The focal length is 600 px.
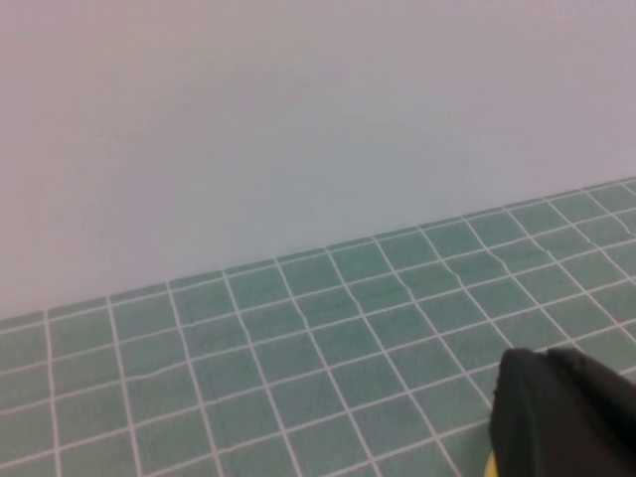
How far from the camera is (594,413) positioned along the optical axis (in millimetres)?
89

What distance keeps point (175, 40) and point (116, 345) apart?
23.3 cm

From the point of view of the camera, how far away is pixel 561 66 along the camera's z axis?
20.77 inches

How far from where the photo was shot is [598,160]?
0.627 metres

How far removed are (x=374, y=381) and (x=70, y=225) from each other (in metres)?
0.255

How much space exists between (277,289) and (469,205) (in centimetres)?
21.9

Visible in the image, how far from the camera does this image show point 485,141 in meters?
0.554

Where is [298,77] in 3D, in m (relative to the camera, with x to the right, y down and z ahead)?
(-0.010, -0.124, 0.440)

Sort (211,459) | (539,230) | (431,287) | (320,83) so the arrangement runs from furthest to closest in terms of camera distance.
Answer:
(539,230) > (431,287) > (320,83) > (211,459)

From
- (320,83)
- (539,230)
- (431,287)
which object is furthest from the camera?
(539,230)

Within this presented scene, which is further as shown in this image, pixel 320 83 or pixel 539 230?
pixel 539 230

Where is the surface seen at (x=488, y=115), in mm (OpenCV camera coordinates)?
(156, -117, 535)

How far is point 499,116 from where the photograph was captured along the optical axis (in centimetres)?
54.1

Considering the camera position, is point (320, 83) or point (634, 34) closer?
point (320, 83)

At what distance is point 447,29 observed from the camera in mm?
461

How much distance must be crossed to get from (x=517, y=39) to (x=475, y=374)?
0.270m

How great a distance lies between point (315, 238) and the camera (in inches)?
21.86

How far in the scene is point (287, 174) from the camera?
1.629 ft

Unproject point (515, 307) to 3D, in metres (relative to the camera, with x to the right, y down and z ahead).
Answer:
(0.171, 0.051, 0.510)

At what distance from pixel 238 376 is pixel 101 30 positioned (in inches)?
9.93

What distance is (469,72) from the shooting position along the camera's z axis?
1.629 ft

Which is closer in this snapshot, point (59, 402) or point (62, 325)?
point (59, 402)

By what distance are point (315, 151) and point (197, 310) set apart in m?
0.164
